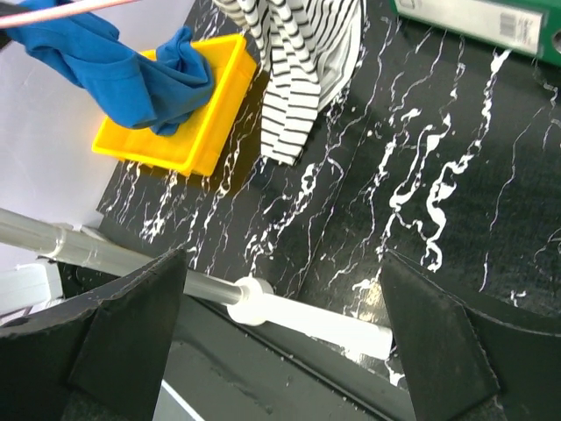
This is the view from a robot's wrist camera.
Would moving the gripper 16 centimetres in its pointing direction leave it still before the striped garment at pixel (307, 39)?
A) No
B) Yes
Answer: B
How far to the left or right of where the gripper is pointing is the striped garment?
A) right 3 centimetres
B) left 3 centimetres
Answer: A
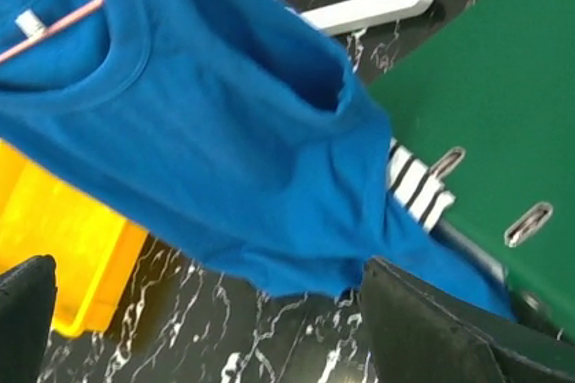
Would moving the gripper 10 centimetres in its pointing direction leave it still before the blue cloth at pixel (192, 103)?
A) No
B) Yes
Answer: B
